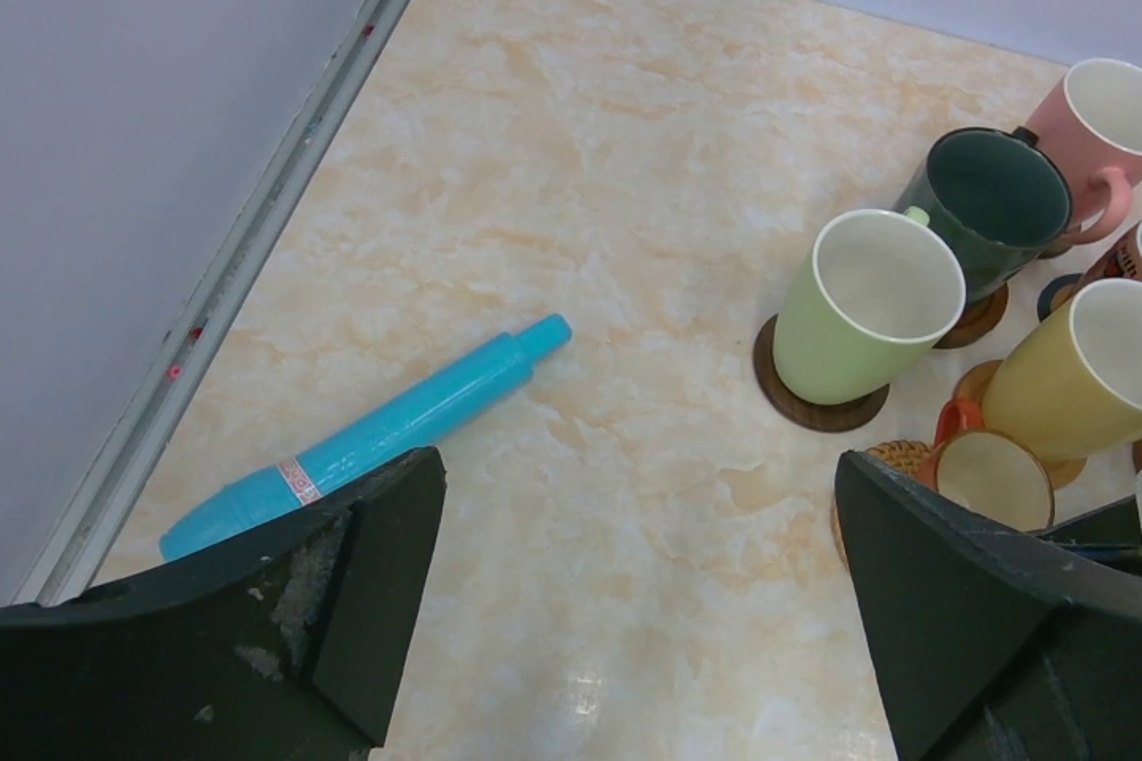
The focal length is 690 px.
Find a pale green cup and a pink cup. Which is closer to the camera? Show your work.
Pale green cup: at (873, 308), depth ≈ 40.4 cm
Pink cup: at (1130, 141), depth ≈ 44.8 cm
Depths: 40.4 < 44.8
Answer: pale green cup
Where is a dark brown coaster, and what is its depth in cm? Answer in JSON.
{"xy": [981, 317], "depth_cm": 46.5}
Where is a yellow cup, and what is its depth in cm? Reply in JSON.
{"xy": [1125, 363], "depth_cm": 38.8}
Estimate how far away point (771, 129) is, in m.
0.531
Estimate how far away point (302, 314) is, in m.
0.415
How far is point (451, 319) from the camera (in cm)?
42.6
